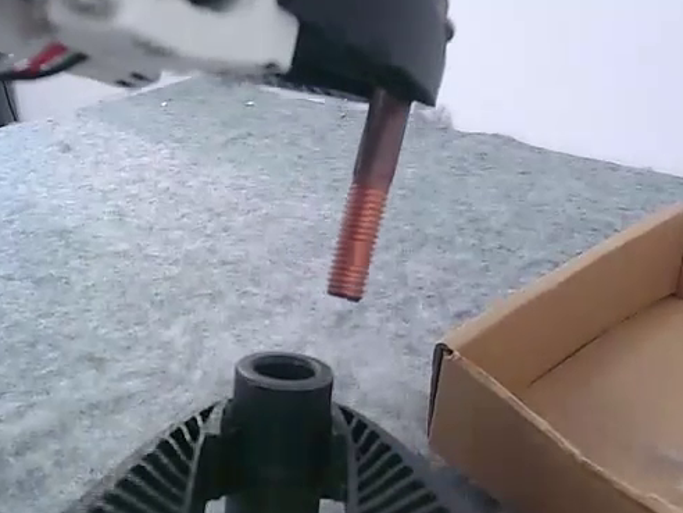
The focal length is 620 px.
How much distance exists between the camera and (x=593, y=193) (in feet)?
1.23

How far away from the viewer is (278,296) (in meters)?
0.29

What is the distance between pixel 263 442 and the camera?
10.8 cm

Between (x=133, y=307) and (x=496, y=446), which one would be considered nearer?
(x=496, y=446)

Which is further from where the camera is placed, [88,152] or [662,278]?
[88,152]

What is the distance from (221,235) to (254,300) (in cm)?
7.0

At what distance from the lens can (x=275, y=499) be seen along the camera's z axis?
110 mm

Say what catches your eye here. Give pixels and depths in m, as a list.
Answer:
- black sleeve (279, 388): 0.107 m

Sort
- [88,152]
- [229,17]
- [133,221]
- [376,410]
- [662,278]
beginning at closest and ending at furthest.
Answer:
[229,17]
[376,410]
[662,278]
[133,221]
[88,152]

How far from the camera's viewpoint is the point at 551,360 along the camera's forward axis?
230 mm

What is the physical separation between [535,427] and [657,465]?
6.3 centimetres

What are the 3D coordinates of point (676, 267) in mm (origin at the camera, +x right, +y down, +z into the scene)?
(137, 5, 263)

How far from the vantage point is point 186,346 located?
254 millimetres

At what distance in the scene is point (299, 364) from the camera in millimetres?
120

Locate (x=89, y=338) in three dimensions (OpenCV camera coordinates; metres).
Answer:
(-0.106, 0.034, 0.258)

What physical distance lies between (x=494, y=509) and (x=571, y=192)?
0.24 metres

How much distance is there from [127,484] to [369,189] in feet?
0.23

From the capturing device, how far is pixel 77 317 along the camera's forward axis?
27.2cm
